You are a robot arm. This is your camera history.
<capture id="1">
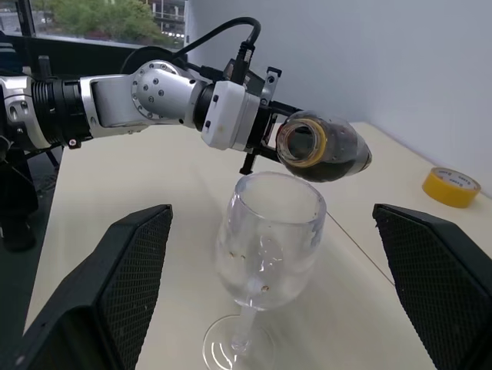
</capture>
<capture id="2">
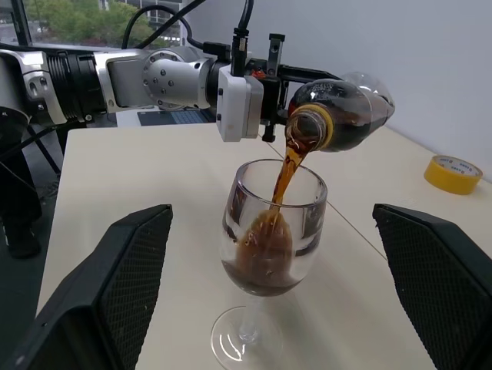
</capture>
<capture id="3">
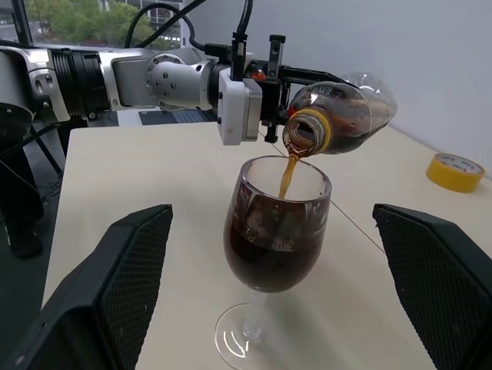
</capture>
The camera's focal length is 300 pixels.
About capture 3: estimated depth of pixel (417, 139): 30.9 inches
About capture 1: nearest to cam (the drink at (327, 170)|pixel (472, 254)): Pixel (472, 254)
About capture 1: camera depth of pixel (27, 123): 10.8 inches
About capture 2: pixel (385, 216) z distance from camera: 3.8 inches
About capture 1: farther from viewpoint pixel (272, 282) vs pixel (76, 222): Pixel (76, 222)
